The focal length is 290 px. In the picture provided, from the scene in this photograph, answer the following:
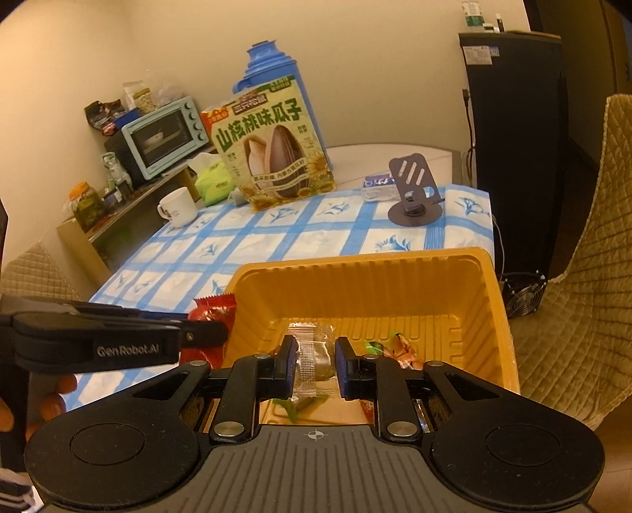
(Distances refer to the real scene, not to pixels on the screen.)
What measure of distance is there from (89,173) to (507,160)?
5.856 ft

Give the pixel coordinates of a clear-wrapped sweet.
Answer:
[314, 355]

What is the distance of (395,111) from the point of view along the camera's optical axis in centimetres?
100.3

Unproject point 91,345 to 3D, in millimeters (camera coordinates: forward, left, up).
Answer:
(94, 94, -30)

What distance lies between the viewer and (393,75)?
909 millimetres

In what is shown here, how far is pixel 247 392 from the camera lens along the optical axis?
0.072 metres

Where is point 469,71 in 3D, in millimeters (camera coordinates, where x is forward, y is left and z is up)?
(565, -403, 532)

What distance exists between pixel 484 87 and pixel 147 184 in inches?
54.70

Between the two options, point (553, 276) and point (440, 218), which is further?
point (553, 276)

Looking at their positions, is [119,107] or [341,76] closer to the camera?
[341,76]

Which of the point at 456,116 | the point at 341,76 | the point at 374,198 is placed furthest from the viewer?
the point at 341,76

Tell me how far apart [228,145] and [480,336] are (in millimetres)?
536

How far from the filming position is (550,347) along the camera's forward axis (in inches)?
19.63

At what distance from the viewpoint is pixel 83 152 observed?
1069 millimetres

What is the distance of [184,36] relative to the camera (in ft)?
3.392

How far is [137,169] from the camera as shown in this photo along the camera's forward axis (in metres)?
1.140

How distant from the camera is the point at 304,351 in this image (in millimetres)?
131

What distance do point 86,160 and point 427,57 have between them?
162.4 cm
